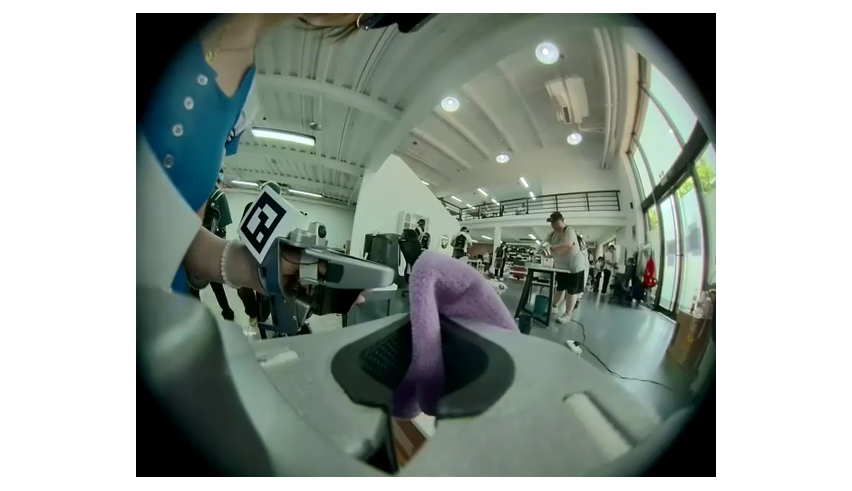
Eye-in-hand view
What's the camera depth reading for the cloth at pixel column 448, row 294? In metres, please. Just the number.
0.09
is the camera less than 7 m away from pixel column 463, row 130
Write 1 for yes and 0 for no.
1
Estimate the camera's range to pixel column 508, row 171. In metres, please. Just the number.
5.17
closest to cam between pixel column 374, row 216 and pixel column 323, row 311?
pixel column 323, row 311
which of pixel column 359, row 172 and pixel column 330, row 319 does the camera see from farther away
pixel column 359, row 172
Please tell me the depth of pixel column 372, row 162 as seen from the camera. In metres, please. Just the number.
2.40
